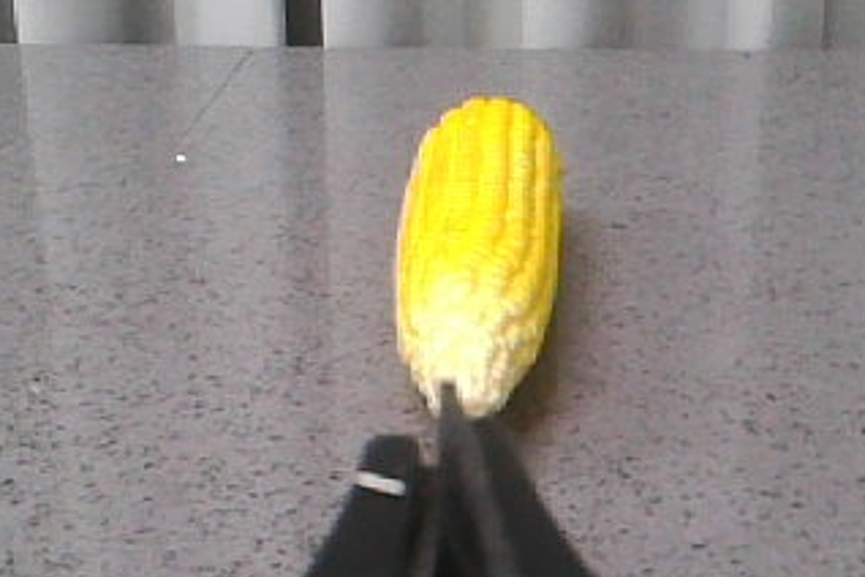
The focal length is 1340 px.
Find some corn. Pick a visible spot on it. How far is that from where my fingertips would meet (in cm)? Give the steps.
Where the fingertips would meet: at (452, 532), depth: about 11.7 cm
Corn: at (477, 229), depth: about 36.3 cm
Forward = object depth - fingertip depth = 36.3 - 11.7 = 24.6 cm
Right of the fingertips: about 1.3 cm
Down from the fingertips: about -1.4 cm
Distance = sqrt(forward^2 + right^2 + down^2) = sqrt(24.6^2 + 1.3^2 + (-1.4)^2) = 24.7 cm
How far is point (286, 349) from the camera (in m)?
0.393
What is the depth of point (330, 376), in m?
0.376
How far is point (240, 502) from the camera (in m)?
0.317
